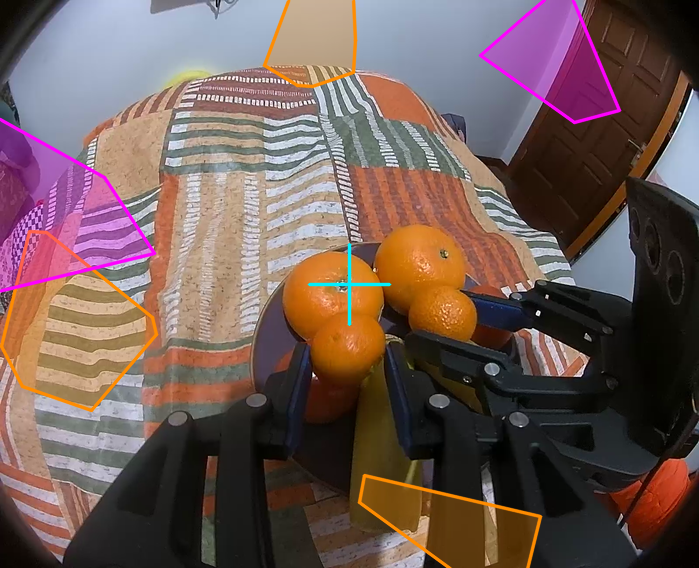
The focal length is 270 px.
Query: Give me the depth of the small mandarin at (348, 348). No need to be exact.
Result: around 0.11 meters
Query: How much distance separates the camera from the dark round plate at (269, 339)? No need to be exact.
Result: around 0.16 meters
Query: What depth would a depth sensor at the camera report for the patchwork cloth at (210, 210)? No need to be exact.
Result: around 0.23 meters
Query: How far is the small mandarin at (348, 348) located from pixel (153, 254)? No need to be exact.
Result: around 0.20 meters
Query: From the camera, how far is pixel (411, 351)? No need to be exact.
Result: around 0.13 meters
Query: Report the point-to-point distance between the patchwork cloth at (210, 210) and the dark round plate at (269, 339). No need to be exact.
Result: around 0.15 meters
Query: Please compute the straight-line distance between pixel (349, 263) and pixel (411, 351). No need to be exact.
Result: around 0.06 meters
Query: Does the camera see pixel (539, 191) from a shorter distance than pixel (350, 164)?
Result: no
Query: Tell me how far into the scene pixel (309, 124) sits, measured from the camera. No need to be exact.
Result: around 0.30 meters
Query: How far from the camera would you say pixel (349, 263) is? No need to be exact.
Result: around 0.16 meters
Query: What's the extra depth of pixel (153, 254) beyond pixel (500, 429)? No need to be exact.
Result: around 0.13 meters
